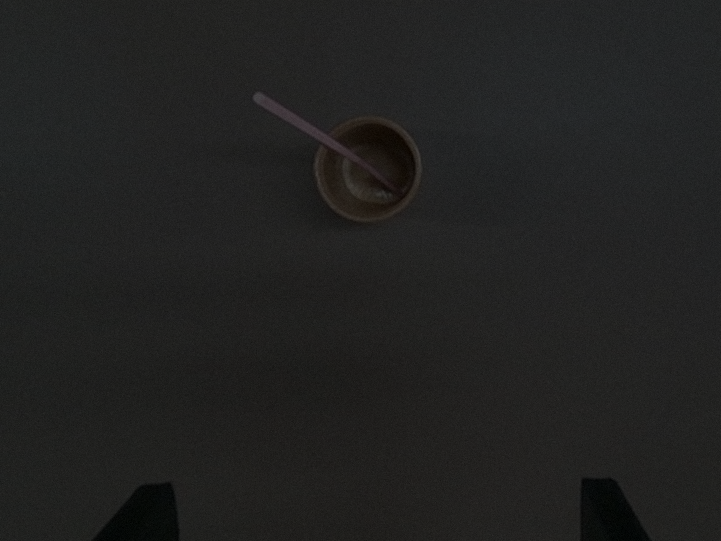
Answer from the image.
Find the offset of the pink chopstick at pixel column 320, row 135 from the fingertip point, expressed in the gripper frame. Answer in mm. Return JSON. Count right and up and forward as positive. {"right_mm": -61, "up_mm": 99, "forward_mm": 346}
